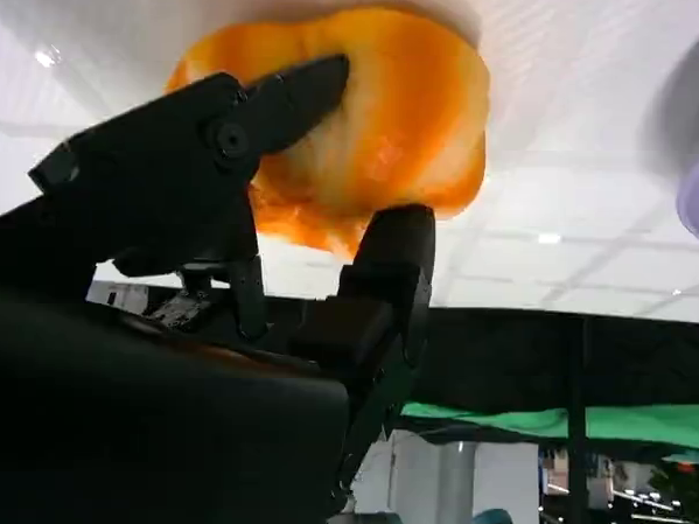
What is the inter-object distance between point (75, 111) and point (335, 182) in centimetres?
13.1

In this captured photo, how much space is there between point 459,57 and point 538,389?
0.627m

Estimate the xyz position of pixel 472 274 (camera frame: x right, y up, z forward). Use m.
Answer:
(0.088, -0.009, 0.328)

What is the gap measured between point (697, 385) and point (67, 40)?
2.735 feet

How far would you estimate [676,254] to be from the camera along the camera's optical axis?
0.865 feet

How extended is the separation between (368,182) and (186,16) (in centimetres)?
7.7

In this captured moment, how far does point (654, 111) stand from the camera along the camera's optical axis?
0.155 metres

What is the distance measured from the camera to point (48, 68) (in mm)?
165

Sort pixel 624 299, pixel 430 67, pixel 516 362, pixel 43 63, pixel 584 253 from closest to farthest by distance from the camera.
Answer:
pixel 430 67 < pixel 43 63 < pixel 584 253 < pixel 624 299 < pixel 516 362

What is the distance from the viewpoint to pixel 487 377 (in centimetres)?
65.2

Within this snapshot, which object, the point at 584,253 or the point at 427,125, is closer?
the point at 427,125

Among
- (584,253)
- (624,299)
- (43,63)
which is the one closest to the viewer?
(43,63)

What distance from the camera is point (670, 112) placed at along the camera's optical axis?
15.5cm

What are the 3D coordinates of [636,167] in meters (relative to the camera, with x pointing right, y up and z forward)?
(0.119, 0.039, 0.187)

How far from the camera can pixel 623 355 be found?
668 mm

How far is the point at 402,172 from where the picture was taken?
122 millimetres

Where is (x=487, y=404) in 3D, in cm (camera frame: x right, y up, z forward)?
(19.8, -20.5, 65.1)

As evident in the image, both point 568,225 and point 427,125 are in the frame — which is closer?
point 427,125

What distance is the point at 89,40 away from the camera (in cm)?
15.2

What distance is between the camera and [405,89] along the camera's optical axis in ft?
0.389

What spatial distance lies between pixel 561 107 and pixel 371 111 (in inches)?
3.19

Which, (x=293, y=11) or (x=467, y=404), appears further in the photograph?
(x=467, y=404)

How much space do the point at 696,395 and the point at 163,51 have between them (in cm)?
81.3
